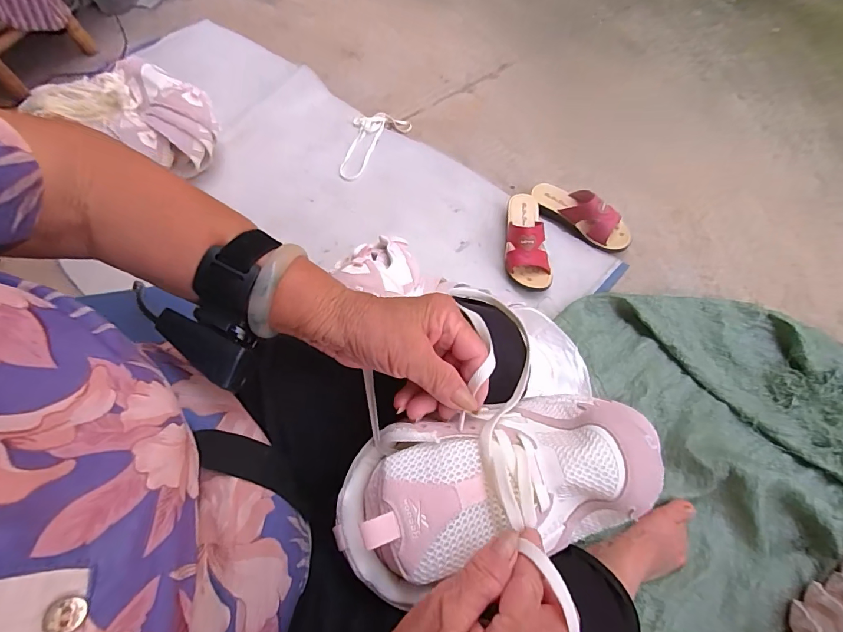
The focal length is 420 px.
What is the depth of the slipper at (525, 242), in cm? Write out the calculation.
Edge pixels: (517, 194), (533, 290)
True size across the view ~ 20.1 cm
Apparent size = sqrt((533 - 517)**2 + (290 - 194)**2) = 97 px
Distance = focal length * true size / apparent size = 420 * 20.1 / 97 = 87.0 cm
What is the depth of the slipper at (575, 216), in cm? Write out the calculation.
Edge pixels: (537, 184), (627, 247)
True size across the view ~ 23.3 cm
Apparent size = sqrt((627 - 537)**2 + (247 - 184)**2) = 110 px
Distance = focal length * true size / apparent size = 420 * 23.3 / 110 = 89.0 cm
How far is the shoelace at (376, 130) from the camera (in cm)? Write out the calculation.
Edge pixels: (342, 179), (407, 121)
True size across the view ~ 22.5 cm
Apparent size = sqrt((407 - 342)**2 + (179 - 121)**2) = 87 px
Distance = focal length * true size / apparent size = 420 * 22.5 / 87 = 108.6 cm
